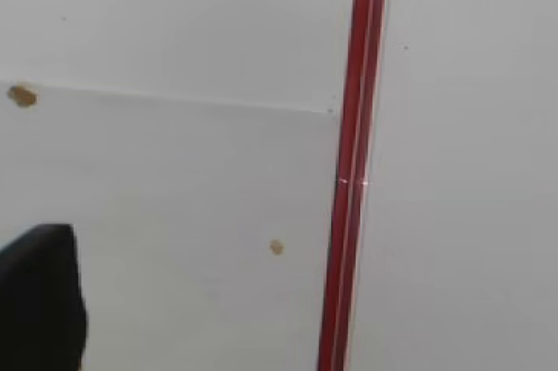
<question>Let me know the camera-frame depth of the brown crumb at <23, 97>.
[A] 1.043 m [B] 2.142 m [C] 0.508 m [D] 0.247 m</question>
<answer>[D] 0.247 m</answer>
